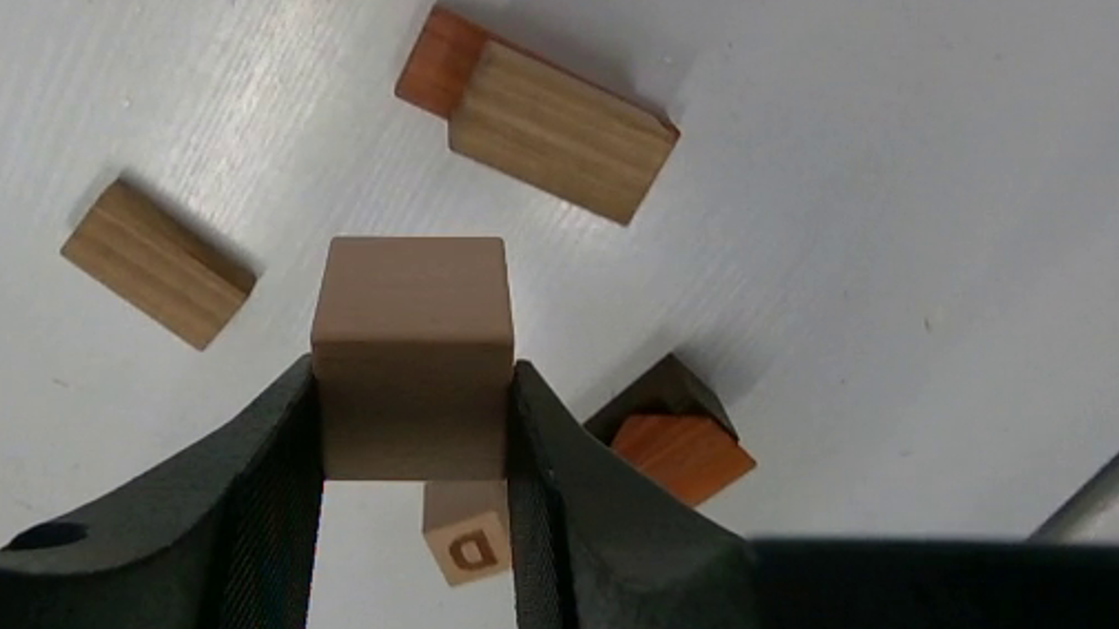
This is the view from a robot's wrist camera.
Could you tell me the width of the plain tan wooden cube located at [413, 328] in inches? Roughly 1.2 in.
